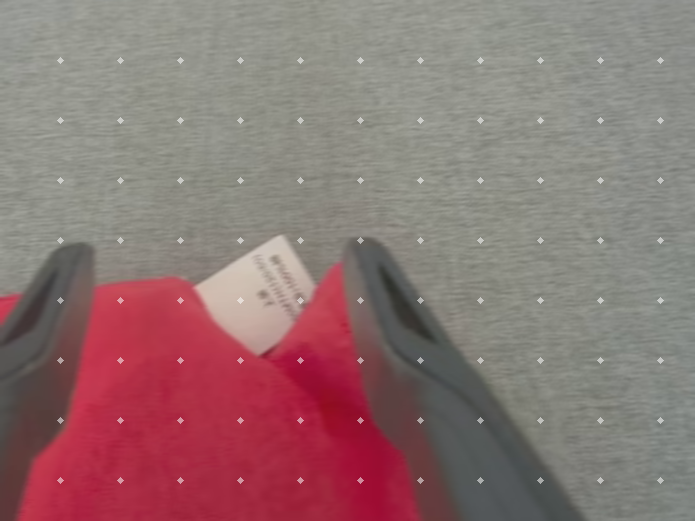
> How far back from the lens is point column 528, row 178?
20.4 centimetres.
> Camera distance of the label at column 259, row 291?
18.3 centimetres.
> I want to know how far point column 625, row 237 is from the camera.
19.9 centimetres.
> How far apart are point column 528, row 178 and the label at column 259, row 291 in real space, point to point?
9.0 centimetres.
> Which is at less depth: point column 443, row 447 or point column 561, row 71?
Point column 443, row 447.
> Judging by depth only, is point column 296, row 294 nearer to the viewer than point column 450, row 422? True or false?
False.
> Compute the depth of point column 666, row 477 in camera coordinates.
17.7 centimetres.
